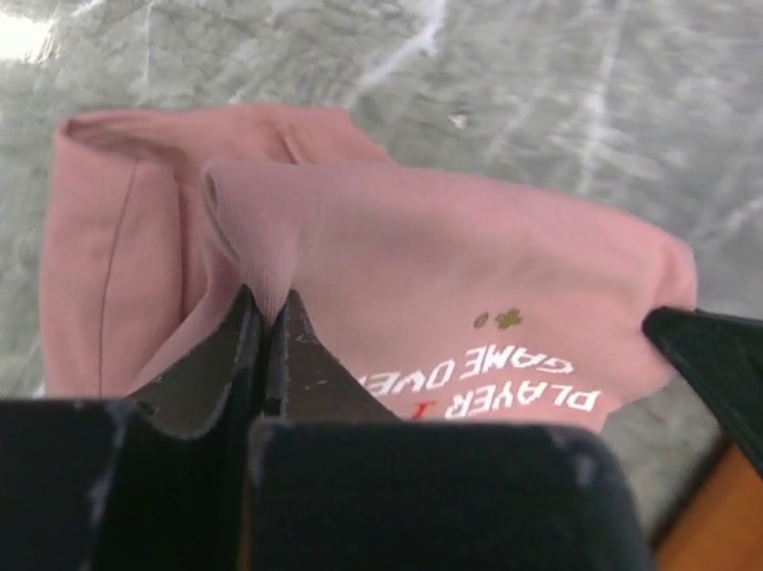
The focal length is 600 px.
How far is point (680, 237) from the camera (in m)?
0.37
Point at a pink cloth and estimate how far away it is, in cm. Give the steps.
Location: (476, 298)
Endpoints: (47, 241), (695, 285)
Apparent size = √((695 − 47)² + (285 − 241)²) = 649 px
Physical size ≈ 25.1 cm
Distance from the camera = focal length × physical size ÷ apparent size = 600 × 25.1 ÷ 649 = 23.2 cm
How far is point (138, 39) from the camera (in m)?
0.22
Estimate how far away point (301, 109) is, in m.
0.25
